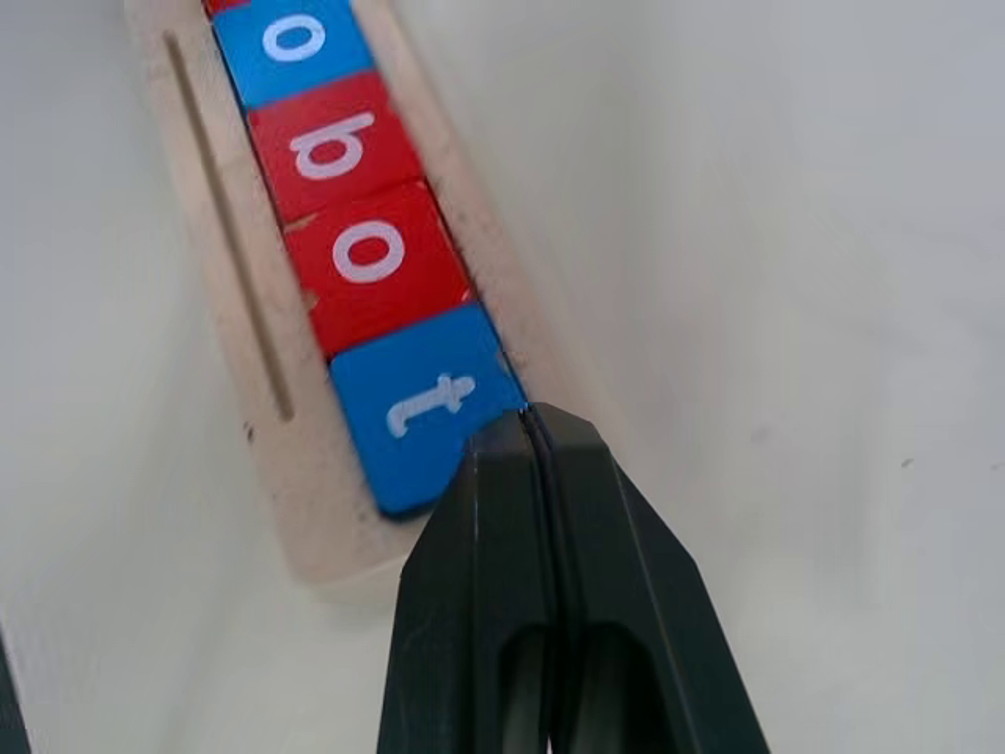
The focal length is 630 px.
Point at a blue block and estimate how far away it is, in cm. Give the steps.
Position in the image: (424, 385)
Edge pixels: (355, 441), (514, 377)
Size in the image = √((514 − 355)² + (441 − 377)²) = 171 px
Actual size ≈ 2.9 cm
Distance from the camera = focal length × actual size / size in the image = 630 × 2.9 / 171 = 10.7 cm
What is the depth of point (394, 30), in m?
0.148
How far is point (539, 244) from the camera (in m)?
0.133
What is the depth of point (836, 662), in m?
0.109
